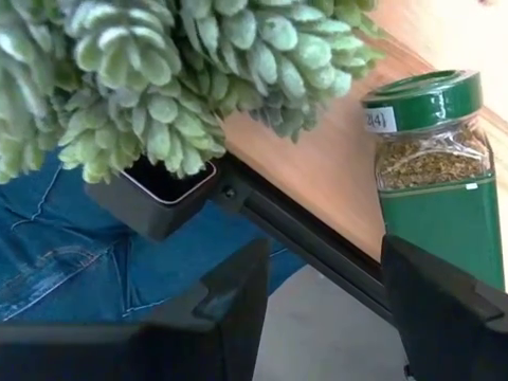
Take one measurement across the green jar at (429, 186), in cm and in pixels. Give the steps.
True size ~ 4.1 cm
Edges: (379, 195), (495, 175)
Size in the image = sqrt((495 - 379)**2 + (195 - 175)**2) = 118 px
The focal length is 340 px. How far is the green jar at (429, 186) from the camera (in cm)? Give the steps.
Depth = focal length * true size / size in the image = 340 * 4.1 / 118 = 11.8 cm
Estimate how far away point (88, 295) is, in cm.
43.5
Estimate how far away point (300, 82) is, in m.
0.07
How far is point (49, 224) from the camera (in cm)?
42.9
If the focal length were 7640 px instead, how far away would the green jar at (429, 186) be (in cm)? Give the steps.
Depth = focal length * true size / size in the image = 7640 * 4.1 / 118 = 265.5 cm
